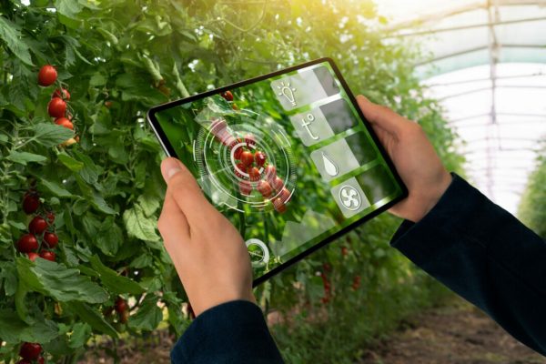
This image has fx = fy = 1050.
### Give me the range from the camera to the tablet @ (282, 160). Answer in centimetres.
120

### How distant is the tablet @ (282, 160) from the jacket cuff @ (440, 223) in centimetres?
20

### Is the surface at (163, 29) set back farther from the camera than the surface at (15, 113)?
Yes

### the depth at the jacket cuff @ (440, 223) in centimetres?
123

